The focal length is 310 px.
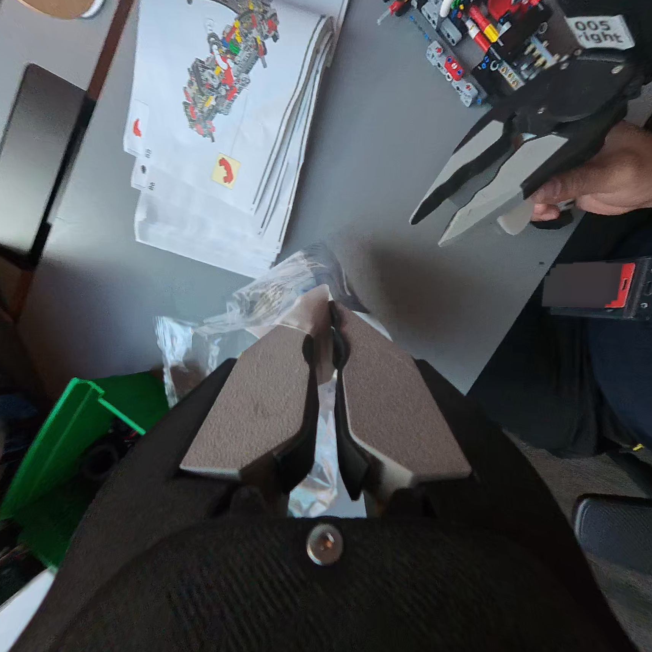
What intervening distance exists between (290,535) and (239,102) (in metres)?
0.41

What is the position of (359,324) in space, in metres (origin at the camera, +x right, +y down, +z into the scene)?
(0.012, 0.000, 0.113)

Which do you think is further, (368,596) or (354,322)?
(354,322)

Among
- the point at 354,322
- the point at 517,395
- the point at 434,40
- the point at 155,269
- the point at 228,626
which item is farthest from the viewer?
the point at 517,395

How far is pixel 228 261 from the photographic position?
38.4 centimetres

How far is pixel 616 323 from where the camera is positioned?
38.3 cm

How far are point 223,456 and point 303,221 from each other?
33.7cm

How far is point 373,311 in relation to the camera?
0.36 metres

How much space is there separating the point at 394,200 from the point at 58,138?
0.45 metres

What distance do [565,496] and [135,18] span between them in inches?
58.99

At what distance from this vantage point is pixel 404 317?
0.36 m

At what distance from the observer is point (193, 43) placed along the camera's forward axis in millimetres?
330

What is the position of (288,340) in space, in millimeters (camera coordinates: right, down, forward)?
(-13, 5, 104)

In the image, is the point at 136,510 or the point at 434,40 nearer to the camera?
the point at 136,510

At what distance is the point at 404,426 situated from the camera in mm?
74

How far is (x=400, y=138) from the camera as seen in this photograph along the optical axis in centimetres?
34.3

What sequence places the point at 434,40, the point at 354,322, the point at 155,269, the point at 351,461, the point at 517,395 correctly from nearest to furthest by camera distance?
the point at 351,461 → the point at 354,322 → the point at 434,40 → the point at 155,269 → the point at 517,395

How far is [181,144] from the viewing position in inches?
14.60

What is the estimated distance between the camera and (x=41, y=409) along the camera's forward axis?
433mm

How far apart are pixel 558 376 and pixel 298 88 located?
50.5cm

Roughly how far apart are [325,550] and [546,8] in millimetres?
427

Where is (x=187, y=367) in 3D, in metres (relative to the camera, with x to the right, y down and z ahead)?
(-0.172, 0.052, 0.381)

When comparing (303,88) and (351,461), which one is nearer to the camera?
(351,461)
